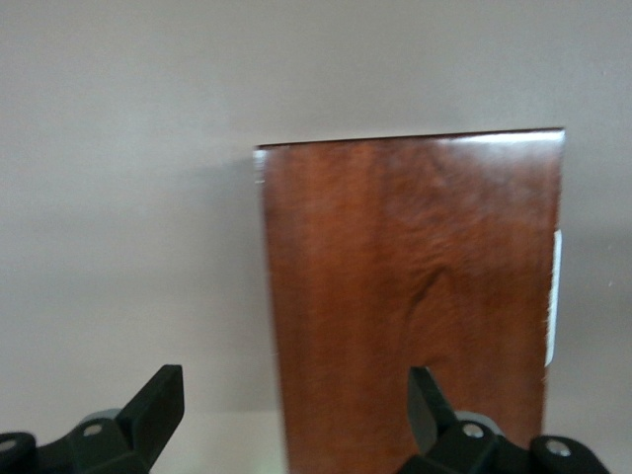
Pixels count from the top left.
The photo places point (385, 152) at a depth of 12.6 inches.
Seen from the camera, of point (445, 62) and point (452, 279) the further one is point (445, 62).
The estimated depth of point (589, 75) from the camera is 19.6 inches.
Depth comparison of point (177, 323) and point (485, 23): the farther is point (177, 323).
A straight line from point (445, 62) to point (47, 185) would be 23.0 inches long.
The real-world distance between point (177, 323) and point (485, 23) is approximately 23.7 inches.
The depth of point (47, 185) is 21.7 inches.
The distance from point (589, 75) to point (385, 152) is 14.8 inches.
